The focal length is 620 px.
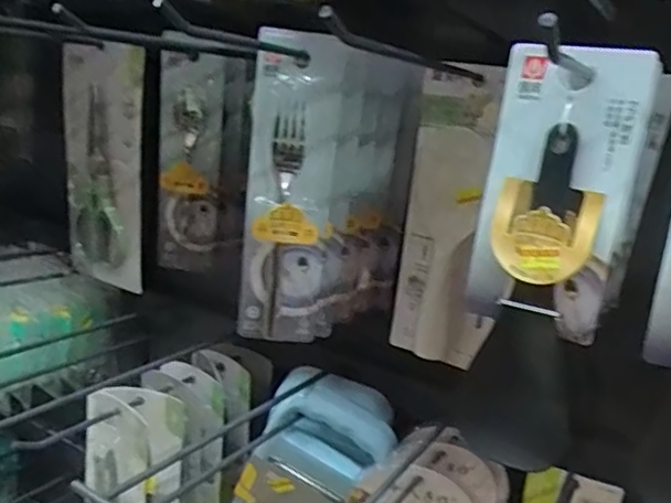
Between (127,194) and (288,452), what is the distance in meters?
0.32

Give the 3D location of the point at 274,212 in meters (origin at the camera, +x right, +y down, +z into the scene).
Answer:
(-0.047, -0.030, 0.480)

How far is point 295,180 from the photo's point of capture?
0.49 m

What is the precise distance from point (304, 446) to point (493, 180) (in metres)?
0.37

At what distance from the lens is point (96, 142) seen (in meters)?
0.68

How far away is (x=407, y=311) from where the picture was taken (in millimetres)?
596

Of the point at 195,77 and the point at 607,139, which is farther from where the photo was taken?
the point at 195,77

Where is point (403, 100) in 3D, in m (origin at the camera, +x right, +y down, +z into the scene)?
(0.062, -0.137, 0.562)

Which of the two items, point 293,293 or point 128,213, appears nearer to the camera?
point 293,293

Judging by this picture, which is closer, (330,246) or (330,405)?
(330,246)

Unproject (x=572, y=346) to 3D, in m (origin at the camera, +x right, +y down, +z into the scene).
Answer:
(0.136, 0.055, 0.356)

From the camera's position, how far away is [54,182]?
0.85m

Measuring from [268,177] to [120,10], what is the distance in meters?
0.22

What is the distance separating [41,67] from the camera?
75.7 centimetres

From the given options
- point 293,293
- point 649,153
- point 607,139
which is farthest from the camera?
point 293,293

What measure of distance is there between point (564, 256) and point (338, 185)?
0.21 m

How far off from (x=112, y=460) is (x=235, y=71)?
0.40m

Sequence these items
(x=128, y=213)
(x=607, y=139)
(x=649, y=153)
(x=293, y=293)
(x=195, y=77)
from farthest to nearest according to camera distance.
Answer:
1. (x=128, y=213)
2. (x=195, y=77)
3. (x=293, y=293)
4. (x=649, y=153)
5. (x=607, y=139)

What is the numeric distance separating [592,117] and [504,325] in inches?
5.01

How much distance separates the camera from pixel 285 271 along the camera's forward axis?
507mm

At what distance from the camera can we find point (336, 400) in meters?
0.62

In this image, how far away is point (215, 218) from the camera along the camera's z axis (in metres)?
0.68

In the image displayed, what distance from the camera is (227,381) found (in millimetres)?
702
